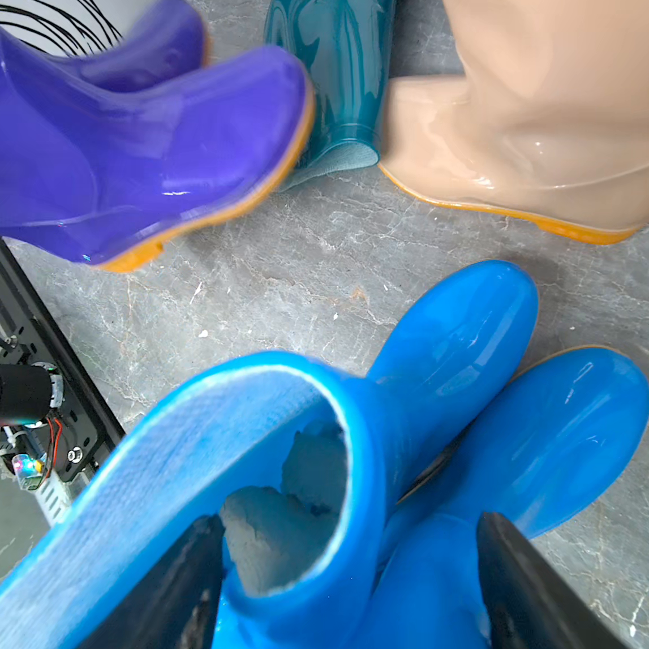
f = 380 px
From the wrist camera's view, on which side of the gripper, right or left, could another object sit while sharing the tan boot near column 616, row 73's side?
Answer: right
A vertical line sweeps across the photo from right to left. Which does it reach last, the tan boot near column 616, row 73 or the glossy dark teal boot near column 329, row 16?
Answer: the glossy dark teal boot
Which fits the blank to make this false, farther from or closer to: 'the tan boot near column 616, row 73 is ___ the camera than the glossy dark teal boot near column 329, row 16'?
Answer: farther from
